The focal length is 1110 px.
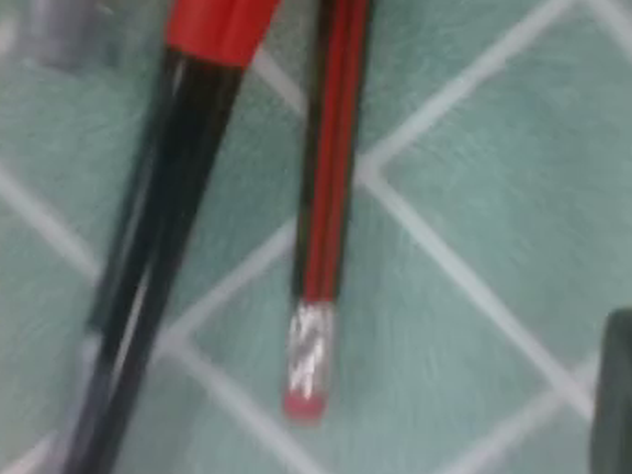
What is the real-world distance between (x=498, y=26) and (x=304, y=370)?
5.9cm

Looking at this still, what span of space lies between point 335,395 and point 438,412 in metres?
0.017

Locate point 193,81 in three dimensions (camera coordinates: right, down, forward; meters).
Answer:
(-0.016, -0.021, 0.148)

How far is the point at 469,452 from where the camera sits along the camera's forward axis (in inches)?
7.12

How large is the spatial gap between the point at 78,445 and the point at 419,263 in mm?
59

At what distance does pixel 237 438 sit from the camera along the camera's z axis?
18.0 centimetres

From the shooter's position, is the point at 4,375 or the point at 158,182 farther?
the point at 4,375

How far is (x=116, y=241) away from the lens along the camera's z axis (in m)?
0.160

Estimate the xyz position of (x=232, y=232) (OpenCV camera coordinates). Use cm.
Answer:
(-1.3, -0.1, 16.6)

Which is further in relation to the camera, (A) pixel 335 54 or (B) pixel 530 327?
(B) pixel 530 327

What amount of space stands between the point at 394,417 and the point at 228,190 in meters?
0.046

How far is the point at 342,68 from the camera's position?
151 millimetres

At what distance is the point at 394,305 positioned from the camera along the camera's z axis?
6.74 inches

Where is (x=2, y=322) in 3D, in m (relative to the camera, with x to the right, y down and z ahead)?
(-0.048, 0.013, 0.172)

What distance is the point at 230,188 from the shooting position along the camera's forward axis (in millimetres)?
163

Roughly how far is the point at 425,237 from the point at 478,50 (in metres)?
0.030

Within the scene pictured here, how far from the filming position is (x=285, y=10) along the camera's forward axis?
15.2 centimetres

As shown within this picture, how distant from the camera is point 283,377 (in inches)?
6.92

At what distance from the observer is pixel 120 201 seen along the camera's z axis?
164 mm

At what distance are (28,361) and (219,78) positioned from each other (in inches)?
2.29
